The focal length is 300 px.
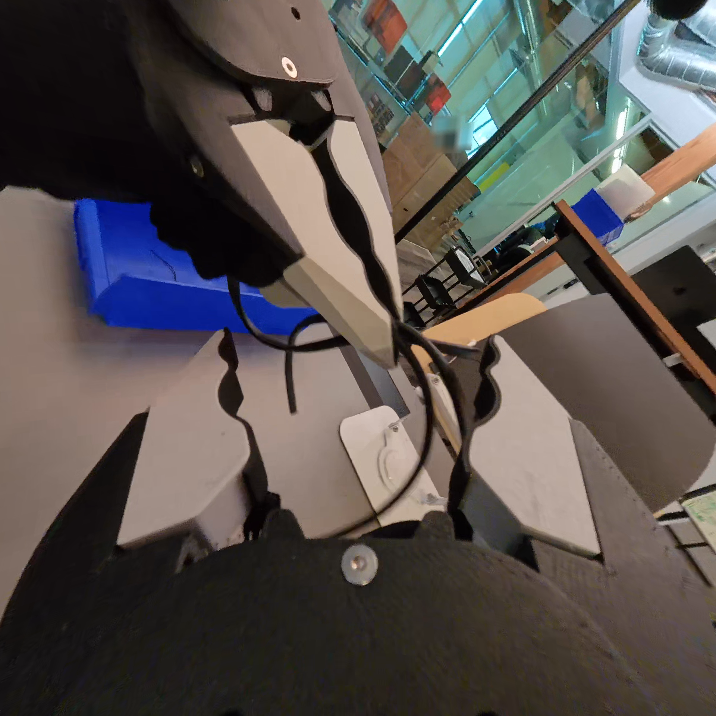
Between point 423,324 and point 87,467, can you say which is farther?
point 423,324

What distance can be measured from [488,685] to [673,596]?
37mm

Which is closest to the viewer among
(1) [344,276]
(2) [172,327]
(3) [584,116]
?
(1) [344,276]

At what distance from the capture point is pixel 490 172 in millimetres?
4351

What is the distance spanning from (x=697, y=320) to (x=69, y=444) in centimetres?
194.7

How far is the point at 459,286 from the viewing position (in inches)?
164.72

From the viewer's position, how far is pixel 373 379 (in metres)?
0.63

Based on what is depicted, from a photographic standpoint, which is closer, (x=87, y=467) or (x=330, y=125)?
(x=330, y=125)

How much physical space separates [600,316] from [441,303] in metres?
1.71

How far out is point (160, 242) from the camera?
444 mm

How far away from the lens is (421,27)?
4109mm

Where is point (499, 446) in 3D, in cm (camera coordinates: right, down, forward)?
(3.5, 2.2, 7.5)

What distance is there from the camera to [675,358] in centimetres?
126.0

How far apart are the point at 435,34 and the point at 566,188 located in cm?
310.1

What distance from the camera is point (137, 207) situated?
424 millimetres

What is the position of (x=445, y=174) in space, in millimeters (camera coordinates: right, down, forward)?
(912, -1908, 3121)

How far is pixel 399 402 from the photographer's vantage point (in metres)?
0.65
